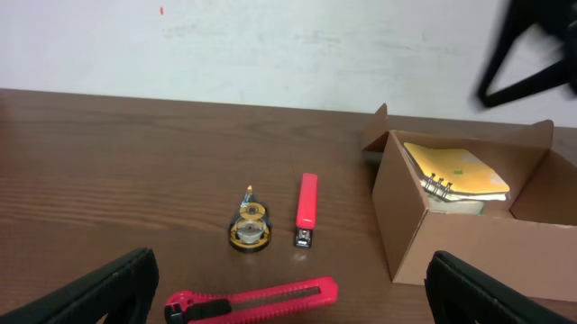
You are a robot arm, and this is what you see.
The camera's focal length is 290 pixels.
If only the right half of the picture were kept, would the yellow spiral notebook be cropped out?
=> no
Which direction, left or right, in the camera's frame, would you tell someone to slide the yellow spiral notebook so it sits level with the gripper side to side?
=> left
